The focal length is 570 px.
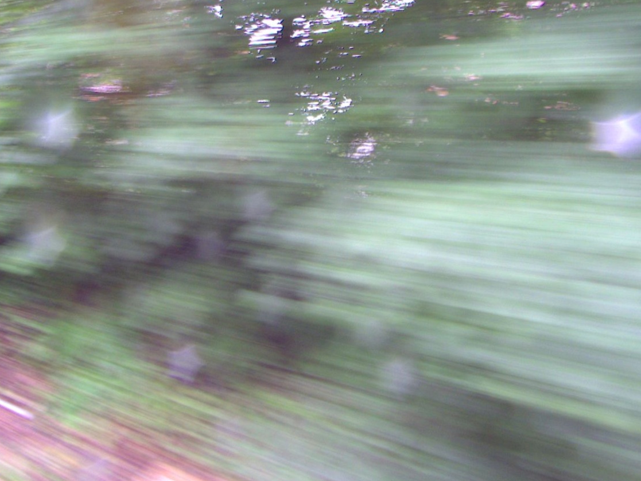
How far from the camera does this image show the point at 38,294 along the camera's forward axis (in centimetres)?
494

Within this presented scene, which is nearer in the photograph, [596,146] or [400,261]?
[400,261]

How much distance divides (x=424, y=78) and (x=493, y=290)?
3.33 feet

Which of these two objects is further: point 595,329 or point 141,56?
point 141,56

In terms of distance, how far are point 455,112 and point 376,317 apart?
4.24 ft

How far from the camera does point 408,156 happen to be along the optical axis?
10.4ft

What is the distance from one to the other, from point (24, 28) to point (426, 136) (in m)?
2.59

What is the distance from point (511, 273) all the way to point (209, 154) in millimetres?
1719

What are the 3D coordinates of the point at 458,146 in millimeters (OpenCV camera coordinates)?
(662, -439, 2782)

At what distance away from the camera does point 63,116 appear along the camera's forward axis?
13.3ft

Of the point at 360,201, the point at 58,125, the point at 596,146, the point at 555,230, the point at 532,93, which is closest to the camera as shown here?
the point at 555,230

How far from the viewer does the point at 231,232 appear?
3906 millimetres

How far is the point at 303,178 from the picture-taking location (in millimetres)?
3312

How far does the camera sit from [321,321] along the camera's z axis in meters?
3.92

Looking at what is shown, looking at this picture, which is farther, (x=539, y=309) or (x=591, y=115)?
(x=591, y=115)

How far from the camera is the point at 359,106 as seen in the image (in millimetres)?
3624

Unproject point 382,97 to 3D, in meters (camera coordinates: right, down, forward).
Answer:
(0.42, -0.94, 3.92)

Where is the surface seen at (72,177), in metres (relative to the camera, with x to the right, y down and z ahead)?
(-1.88, -0.46, 4.17)

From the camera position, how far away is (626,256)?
179cm

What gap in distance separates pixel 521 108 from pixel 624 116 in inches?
17.6

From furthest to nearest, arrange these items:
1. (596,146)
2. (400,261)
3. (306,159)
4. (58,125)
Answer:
1. (58,125)
2. (306,159)
3. (596,146)
4. (400,261)

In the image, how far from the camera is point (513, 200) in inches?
82.5

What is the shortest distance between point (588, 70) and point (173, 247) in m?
4.15
